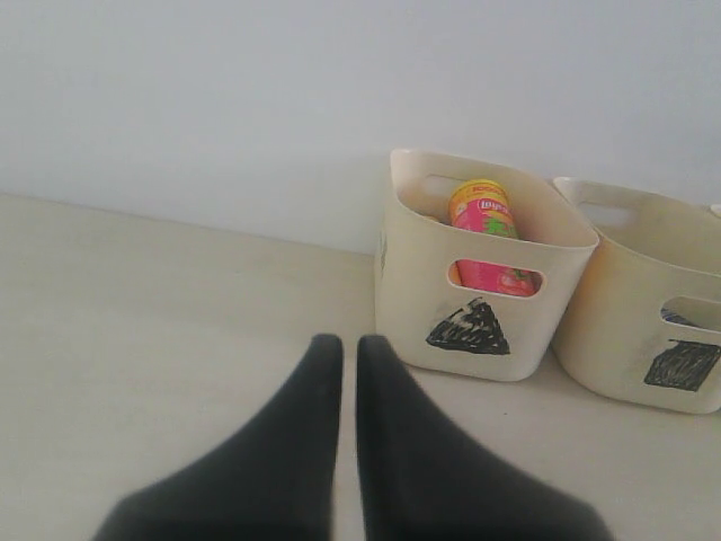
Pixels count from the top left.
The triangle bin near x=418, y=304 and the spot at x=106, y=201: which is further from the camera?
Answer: spot at x=106, y=201
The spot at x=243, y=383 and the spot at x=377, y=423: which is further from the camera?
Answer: spot at x=243, y=383
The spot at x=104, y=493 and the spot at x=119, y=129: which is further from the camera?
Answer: spot at x=119, y=129
